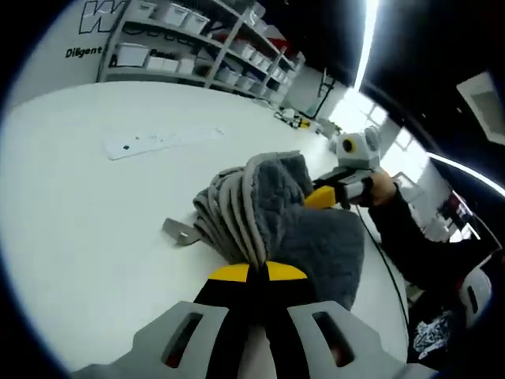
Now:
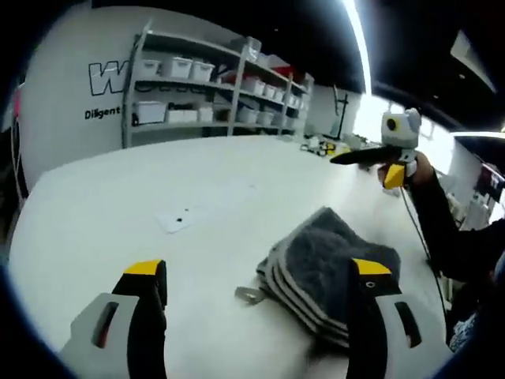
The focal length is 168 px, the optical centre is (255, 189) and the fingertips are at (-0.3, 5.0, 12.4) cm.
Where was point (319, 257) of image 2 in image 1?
[282, 200]
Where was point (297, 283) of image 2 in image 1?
[254, 215]
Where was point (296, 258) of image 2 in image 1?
[261, 186]
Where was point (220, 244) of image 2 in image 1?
[162, 174]
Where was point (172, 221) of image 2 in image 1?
[118, 148]
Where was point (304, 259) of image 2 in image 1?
[266, 193]
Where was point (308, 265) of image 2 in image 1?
[269, 202]
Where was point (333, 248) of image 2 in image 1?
[294, 198]
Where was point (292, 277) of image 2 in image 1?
[252, 206]
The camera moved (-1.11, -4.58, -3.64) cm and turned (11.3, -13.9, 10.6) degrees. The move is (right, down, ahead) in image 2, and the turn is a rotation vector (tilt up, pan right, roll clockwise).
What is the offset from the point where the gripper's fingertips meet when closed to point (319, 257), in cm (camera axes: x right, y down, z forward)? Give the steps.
Match in image 1: (282, 200)
Lens distortion: too large to triangulate
Depth ≈ 17.4 cm
Right of the camera ≈ 7.5 cm
Down from the camera ≈ 8.0 cm
Offset = (right, down, depth) - fingertips = (7.5, 8.0, 17.4) - (-0.3, 5.0, 12.4) = (7.8, 3.0, 5.0) cm
Between the fingers? no
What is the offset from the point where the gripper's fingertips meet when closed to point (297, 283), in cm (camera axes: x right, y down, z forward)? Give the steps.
Match in image 1: (254, 215)
Lens distortion: too large to triangulate
Depth ≈ 14.6 cm
Right of the camera ≈ 4.2 cm
Down from the camera ≈ 9.5 cm
Offset = (right, down, depth) - fingertips = (4.2, 9.5, 14.6) - (-0.3, 5.0, 12.4) = (4.5, 4.5, 2.2) cm
Between the fingers? no
